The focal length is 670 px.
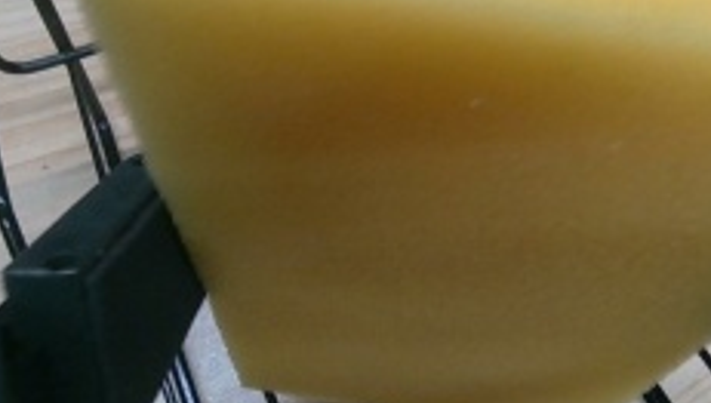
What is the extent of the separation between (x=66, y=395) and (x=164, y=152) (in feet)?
0.101

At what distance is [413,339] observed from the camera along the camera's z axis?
0.276 feet

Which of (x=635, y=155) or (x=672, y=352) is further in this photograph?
(x=672, y=352)

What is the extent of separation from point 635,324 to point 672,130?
1.32 inches

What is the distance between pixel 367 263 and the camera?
68 millimetres

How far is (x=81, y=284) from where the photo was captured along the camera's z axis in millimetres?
65

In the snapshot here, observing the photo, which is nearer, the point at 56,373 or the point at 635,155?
the point at 635,155

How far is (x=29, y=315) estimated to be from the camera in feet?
0.220

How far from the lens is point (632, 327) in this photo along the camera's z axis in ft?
0.235

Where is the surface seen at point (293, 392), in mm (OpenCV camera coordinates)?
(-11, 33, 121)

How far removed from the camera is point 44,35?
0.228 meters

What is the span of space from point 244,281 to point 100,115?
0.144m

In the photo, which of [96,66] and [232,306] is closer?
[232,306]

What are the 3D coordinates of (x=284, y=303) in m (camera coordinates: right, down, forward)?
(-0.008, 0.012, 0.081)

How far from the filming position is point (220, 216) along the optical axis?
0.210 ft

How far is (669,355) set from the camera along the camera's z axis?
77mm

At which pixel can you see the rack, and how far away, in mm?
[47,4], 166 mm

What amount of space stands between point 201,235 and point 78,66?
0.135 metres
